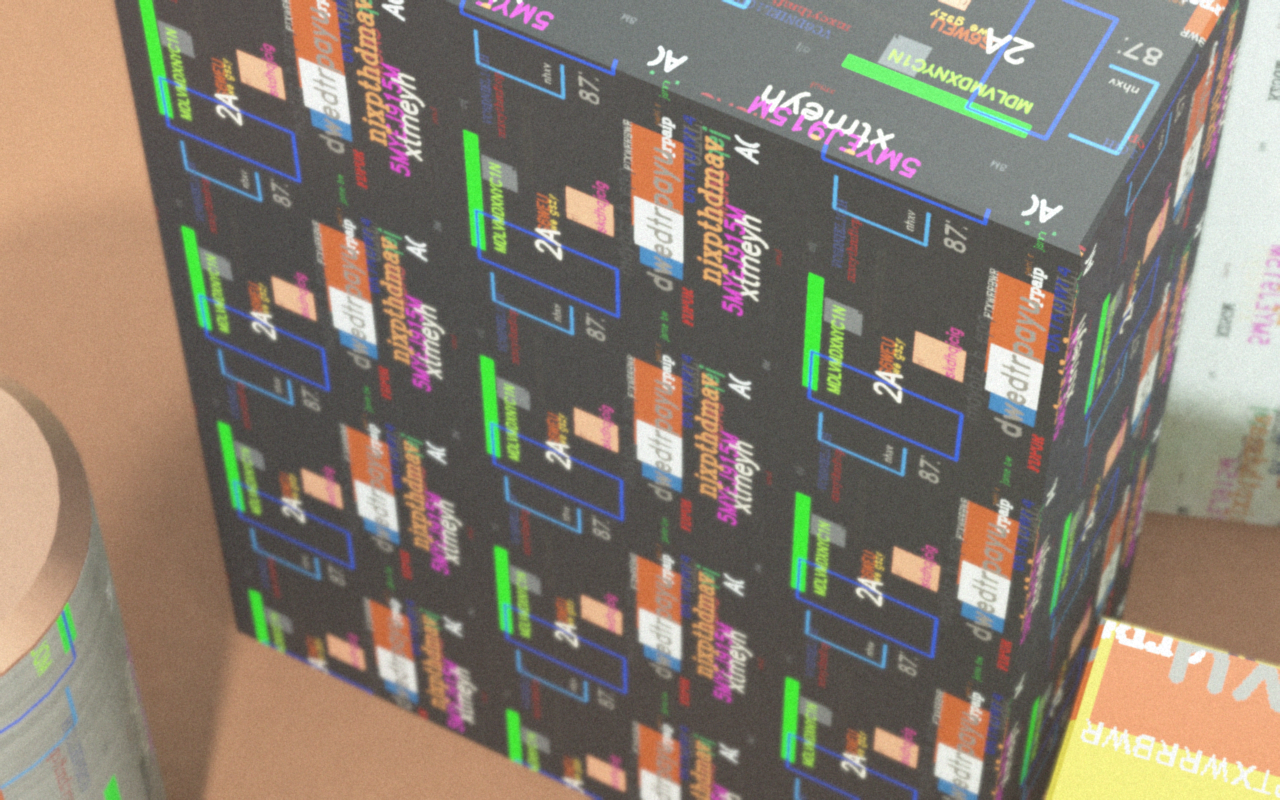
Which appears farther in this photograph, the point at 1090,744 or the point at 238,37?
the point at 238,37

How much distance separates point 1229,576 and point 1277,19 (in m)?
0.140

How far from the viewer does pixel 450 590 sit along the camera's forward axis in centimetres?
57.4

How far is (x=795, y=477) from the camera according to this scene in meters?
0.494

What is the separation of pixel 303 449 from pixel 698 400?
9.4cm

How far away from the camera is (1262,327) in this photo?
0.591 meters

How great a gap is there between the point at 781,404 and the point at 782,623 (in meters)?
0.057

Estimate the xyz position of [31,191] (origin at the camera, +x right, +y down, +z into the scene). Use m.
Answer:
(-0.121, -0.041, 0.687)

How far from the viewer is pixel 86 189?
0.688 m

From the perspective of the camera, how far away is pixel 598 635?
56.0cm

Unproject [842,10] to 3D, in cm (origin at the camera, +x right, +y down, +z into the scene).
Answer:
(2.6, -5.0, 44.6)

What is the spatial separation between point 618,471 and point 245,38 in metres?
0.089

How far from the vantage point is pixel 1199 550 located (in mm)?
637

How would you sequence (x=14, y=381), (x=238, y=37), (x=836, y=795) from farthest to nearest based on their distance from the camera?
(x=836, y=795)
(x=14, y=381)
(x=238, y=37)

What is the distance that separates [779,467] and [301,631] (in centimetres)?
14.7

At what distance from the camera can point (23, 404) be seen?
0.509 meters

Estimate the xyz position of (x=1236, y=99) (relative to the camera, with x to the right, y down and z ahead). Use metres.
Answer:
(0.094, -0.047, 0.544)

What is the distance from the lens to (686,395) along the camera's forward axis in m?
0.492

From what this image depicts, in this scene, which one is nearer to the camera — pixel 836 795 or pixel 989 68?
pixel 989 68

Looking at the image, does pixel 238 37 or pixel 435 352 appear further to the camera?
pixel 435 352

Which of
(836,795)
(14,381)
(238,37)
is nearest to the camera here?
(238,37)

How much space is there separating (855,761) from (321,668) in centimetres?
11.7

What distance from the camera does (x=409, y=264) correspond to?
19.76 inches
